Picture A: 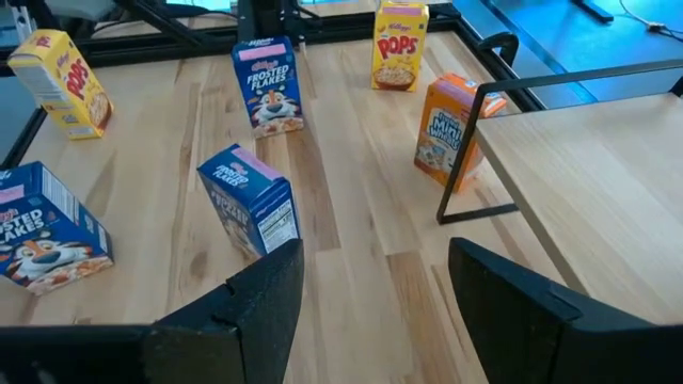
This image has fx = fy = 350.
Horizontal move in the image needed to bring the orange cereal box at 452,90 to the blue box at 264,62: left.
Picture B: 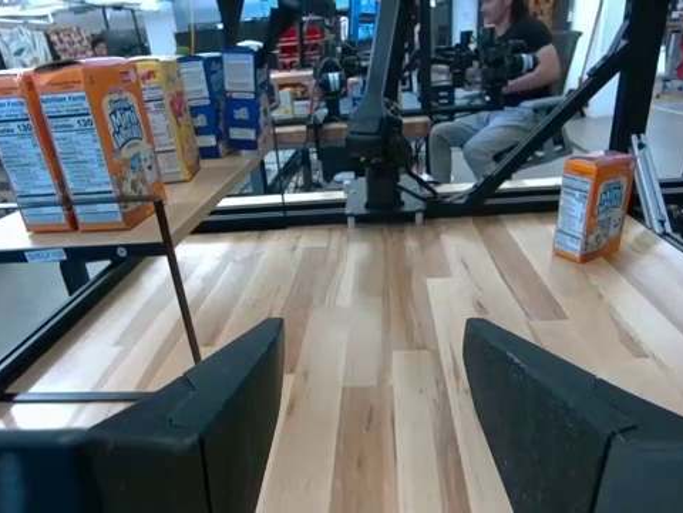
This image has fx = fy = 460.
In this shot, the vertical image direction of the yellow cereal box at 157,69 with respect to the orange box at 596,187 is up.
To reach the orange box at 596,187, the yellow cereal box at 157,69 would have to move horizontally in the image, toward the right.
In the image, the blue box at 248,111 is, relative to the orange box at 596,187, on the left.
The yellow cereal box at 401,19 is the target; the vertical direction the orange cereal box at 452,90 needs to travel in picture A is up.
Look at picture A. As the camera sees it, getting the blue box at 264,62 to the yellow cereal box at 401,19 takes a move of 17.7 cm to the right, 8.8 cm up and 7.2 cm forward.
